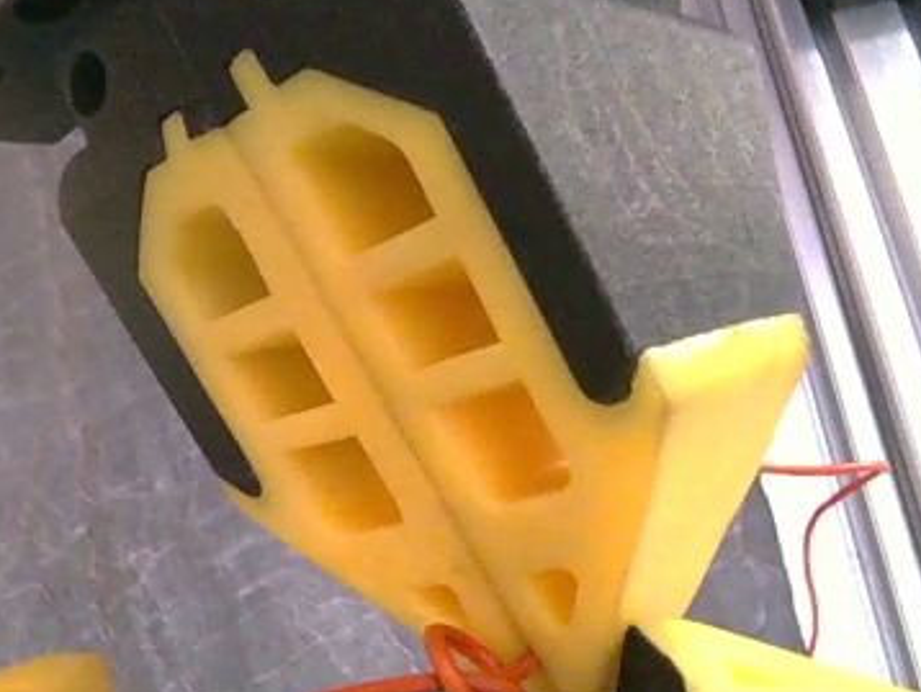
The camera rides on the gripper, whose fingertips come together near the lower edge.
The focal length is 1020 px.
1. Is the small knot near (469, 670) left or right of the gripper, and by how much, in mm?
Right: 10 mm.
